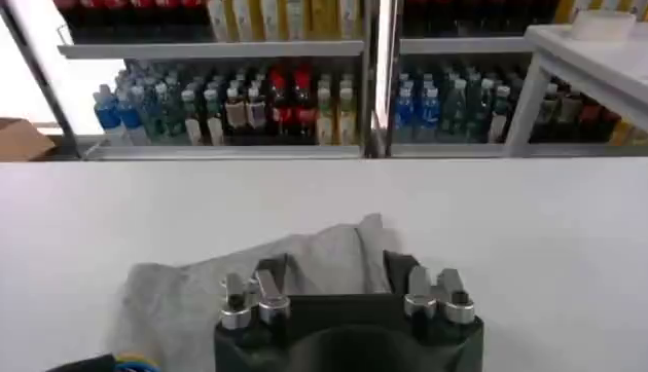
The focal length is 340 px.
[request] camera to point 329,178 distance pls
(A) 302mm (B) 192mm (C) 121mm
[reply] (A)
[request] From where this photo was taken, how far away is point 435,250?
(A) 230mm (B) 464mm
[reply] (A)
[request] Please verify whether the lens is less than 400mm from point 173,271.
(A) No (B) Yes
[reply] (B)
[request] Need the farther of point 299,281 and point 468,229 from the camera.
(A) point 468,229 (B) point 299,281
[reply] (A)
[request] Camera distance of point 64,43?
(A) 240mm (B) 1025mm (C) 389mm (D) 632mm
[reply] (B)
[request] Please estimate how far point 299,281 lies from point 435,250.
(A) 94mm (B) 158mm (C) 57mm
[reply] (A)
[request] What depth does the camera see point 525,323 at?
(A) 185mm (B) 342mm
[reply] (A)
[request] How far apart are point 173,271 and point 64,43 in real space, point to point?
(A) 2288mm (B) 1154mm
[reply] (B)
